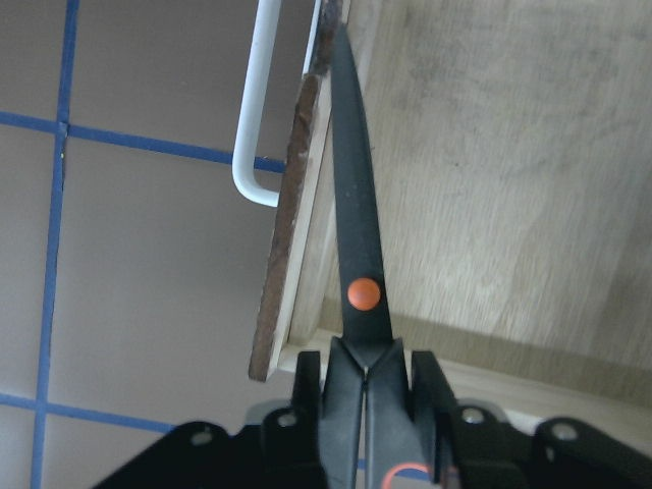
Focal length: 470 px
### Work out how far point column 456, row 155 is from the camera's viewpoint. Tell me briefly.
It's 27.8 cm away.

### Say how far point column 87, row 321 is from point column 307, row 144. Tell me briefly.
The distance is about 29.1 cm.

### Give me the difference in range between point column 87, row 321 and point column 528, row 279, the first being farther. Tell me briefly.
It's 10.4 cm deeper.

### depth of point column 369, row 25
Tell me briefly.
Looks like 23.9 cm.

### From this vantage point, how far off is point column 387, row 35? Tell me briefly.
26.0 cm, roughly.

